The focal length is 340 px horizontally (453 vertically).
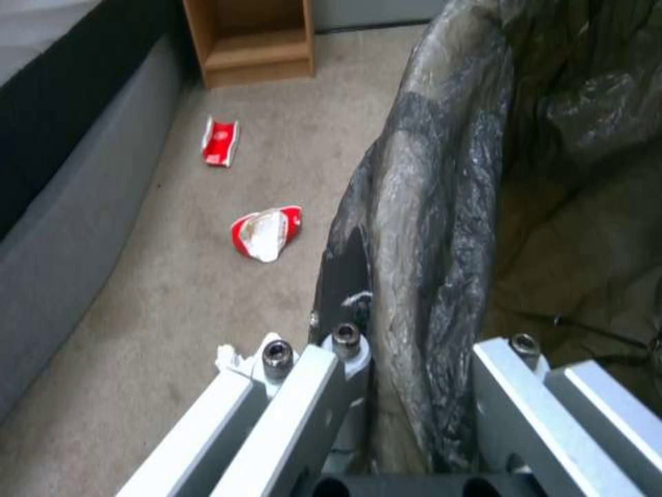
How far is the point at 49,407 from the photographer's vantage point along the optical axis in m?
0.583

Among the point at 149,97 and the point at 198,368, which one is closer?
the point at 198,368

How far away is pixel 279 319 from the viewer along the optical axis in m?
0.648

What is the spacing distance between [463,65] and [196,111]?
112.6 centimetres

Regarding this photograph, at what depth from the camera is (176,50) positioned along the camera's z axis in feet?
3.626

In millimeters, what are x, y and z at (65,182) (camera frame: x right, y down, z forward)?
(-493, -99, 628)

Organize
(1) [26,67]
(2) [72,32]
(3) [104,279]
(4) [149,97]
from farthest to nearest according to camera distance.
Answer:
1. (4) [149,97]
2. (3) [104,279]
3. (2) [72,32]
4. (1) [26,67]

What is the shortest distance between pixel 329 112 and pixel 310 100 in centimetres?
8.9

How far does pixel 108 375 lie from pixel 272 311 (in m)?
0.304

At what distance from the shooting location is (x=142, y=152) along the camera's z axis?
34.56 inches

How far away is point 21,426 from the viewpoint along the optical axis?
0.568 meters

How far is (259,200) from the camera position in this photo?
2.765 feet

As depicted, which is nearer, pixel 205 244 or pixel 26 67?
pixel 26 67

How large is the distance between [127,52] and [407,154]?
92.9 centimetres

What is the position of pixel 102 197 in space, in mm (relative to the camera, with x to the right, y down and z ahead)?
(-486, -90, 719)

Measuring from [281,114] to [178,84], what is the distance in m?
0.374

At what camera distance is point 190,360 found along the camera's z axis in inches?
24.15

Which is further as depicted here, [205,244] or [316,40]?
[316,40]

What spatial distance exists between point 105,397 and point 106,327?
0.409ft

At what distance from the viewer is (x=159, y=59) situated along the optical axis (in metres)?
0.987

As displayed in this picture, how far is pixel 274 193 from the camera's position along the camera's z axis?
85.2 cm

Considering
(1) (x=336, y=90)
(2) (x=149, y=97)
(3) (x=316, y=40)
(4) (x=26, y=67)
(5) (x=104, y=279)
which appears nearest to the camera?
(4) (x=26, y=67)

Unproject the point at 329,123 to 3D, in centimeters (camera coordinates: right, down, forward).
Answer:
(0.0, -28.8, 100.7)
